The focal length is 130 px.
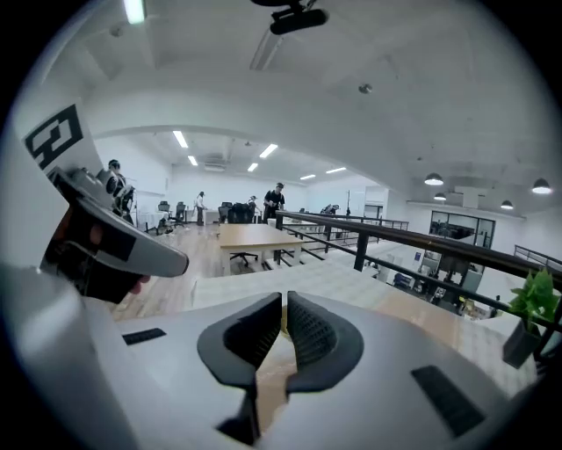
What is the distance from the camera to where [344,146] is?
2365 millimetres

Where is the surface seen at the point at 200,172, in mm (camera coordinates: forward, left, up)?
(4697, 3462, 2274)

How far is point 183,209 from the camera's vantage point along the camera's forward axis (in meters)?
4.438

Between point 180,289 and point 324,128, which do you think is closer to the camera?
point 180,289

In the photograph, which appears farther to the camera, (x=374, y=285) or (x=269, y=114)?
(x=269, y=114)

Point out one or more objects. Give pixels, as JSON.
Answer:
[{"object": "potted green plant", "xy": [527, 308]}]

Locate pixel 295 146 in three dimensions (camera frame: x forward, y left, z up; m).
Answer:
(2.114, -0.187, 1.434)

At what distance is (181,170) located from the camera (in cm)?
440.4

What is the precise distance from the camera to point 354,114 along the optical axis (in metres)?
2.032

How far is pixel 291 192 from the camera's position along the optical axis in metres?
5.443

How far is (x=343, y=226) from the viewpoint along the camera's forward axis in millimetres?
1009

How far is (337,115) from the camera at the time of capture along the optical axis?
2.014 metres

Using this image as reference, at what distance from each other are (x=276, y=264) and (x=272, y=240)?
984mm

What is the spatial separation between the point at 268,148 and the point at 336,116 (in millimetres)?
1998

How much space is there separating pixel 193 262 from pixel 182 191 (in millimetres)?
4114

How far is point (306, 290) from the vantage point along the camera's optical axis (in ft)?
1.646

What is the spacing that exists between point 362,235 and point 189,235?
444.8 centimetres

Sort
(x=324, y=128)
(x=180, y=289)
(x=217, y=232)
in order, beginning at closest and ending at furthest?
(x=180, y=289)
(x=324, y=128)
(x=217, y=232)
